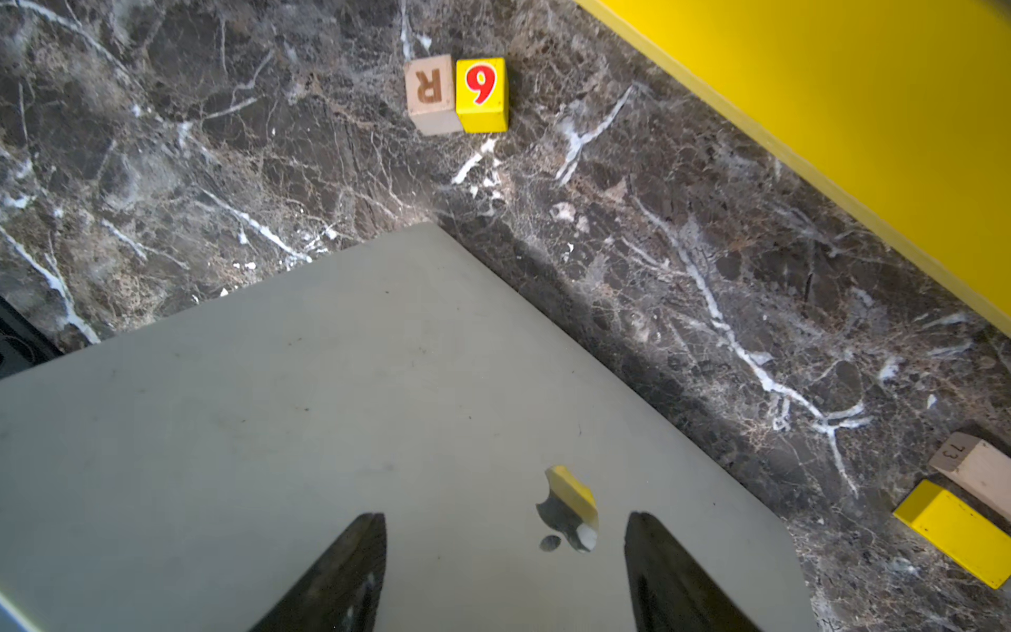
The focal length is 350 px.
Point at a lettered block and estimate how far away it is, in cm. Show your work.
Position in the image: (426, 73)
Opposite edges: (407, 100), (455, 92)
Apparent size = √((455 - 407)² + (100 - 92)²) = 49 px
Real size ≈ 3.0 cm
Distance = focal length × real size / apparent size = 350 × 3.0 / 49 = 21.4 cm
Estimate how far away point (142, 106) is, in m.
0.270
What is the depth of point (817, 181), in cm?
21.5
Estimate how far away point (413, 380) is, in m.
0.160
